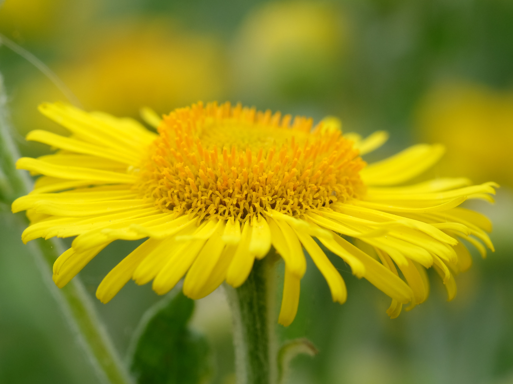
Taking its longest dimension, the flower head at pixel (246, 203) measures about 30 millimeters.
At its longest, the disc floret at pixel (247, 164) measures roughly 14 millimeters.
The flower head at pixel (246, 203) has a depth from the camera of 51 millimeters.
